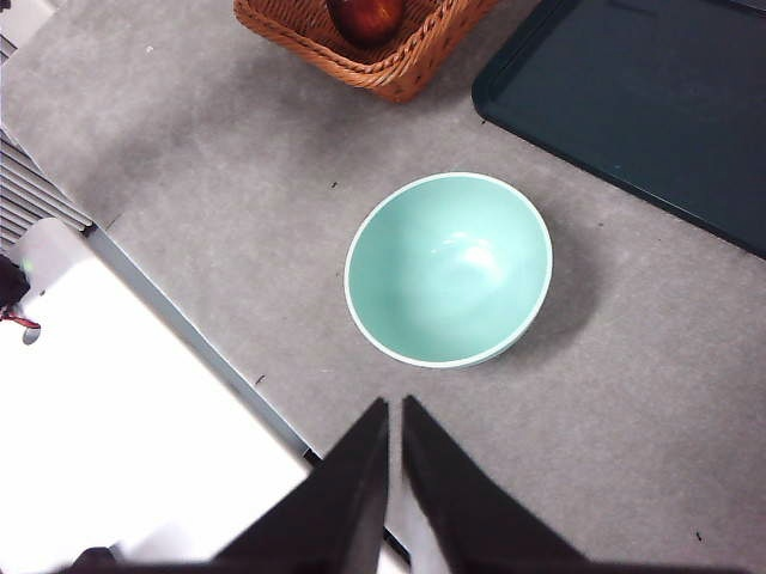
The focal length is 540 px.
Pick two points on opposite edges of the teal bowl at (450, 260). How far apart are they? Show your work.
Real span ≈ 11.9 cm
Opposite edges: (345, 270), (551, 270)
Apparent span = 551 - 345 = 206 px
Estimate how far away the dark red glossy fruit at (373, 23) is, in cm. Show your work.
Real span ≈ 5.2 cm
Opposite edges: (335, 23), (400, 23)
Apparent span = 400 - 335 = 65 px
Distance = focal length × real span / apparent span = 540 × 5.2 / 65 = 43.2 cm
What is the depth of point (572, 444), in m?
0.302
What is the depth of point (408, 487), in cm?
10.7
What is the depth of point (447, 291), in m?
0.356
